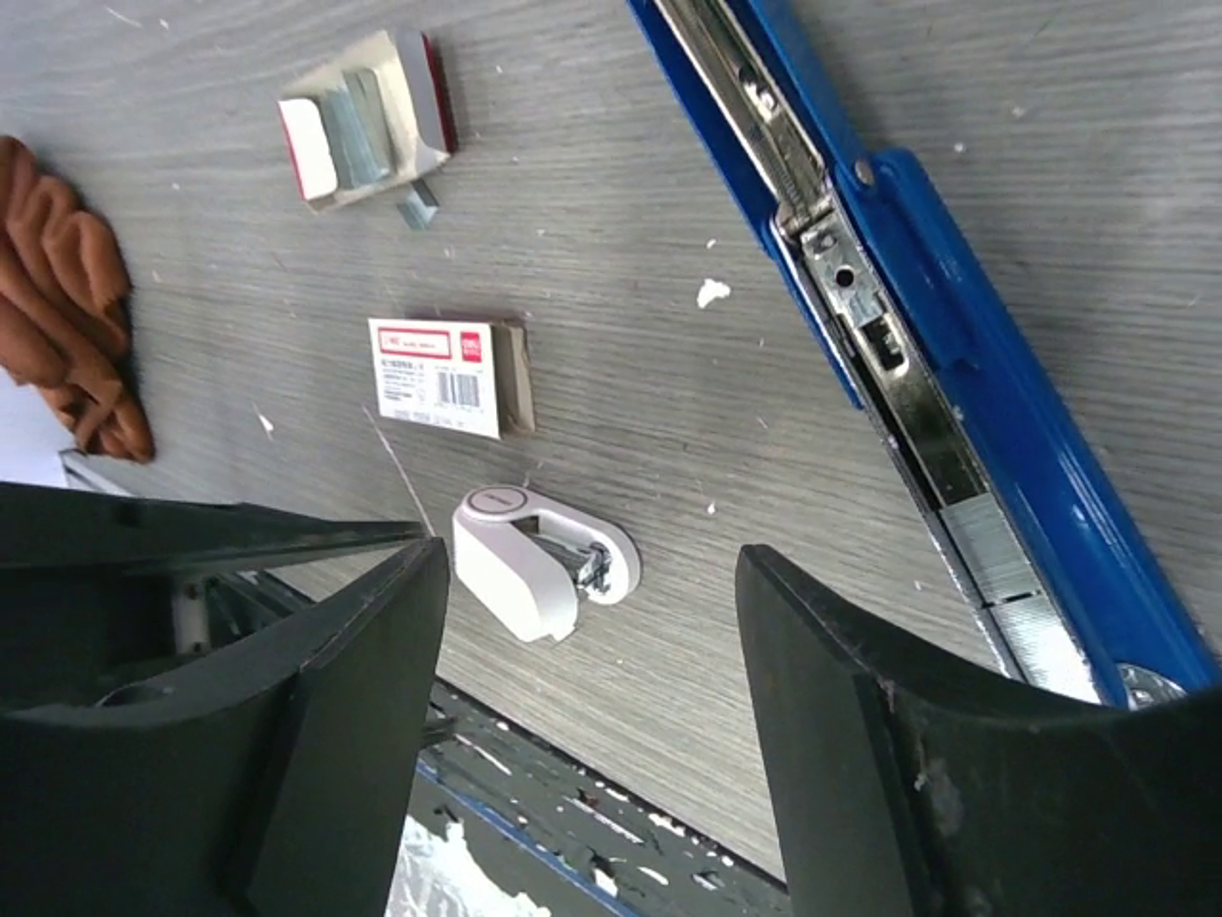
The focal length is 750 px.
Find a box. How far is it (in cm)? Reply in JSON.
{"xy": [447, 373], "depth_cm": 25.6}
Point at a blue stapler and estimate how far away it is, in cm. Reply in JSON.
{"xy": [1079, 612], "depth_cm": 14.2}
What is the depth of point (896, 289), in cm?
14.5
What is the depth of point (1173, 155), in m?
0.13
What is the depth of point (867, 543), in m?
0.19
